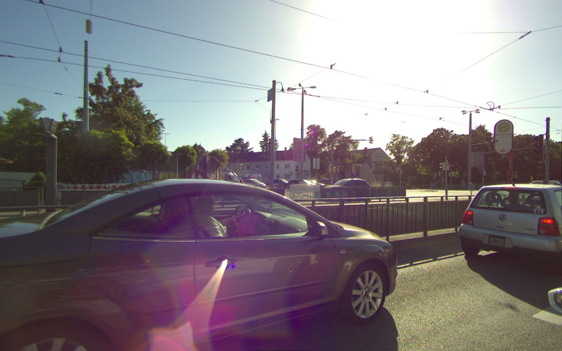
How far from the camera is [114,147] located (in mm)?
19952

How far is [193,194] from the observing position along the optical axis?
2.31 metres

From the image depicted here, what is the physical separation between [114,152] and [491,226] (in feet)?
72.1

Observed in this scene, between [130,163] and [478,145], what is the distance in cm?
6381

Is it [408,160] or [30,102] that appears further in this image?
[408,160]

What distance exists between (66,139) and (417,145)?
6715 cm

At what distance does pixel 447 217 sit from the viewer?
8.00 meters

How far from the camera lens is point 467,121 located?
48.8 meters

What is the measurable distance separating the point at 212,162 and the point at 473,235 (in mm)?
26421

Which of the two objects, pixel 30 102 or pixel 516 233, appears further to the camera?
pixel 30 102

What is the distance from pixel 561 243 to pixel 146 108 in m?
52.1

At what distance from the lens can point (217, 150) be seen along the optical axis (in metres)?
29.9

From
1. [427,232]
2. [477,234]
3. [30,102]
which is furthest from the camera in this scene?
[30,102]

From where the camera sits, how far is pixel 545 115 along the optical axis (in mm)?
12130

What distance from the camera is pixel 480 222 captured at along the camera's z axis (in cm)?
551

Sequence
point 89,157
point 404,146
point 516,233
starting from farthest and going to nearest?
point 404,146 > point 89,157 > point 516,233

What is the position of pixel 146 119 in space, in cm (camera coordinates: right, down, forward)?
(-2320, -944, 4880)

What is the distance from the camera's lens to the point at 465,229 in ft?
18.5

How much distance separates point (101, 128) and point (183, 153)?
24.0 feet

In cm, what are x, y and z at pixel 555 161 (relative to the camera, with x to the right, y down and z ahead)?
(7304, -426, 7731)

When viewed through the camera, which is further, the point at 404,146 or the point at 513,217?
the point at 404,146

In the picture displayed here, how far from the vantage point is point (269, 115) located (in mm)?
5122

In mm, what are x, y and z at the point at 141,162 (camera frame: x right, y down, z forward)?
(-10814, -1121, 21948)
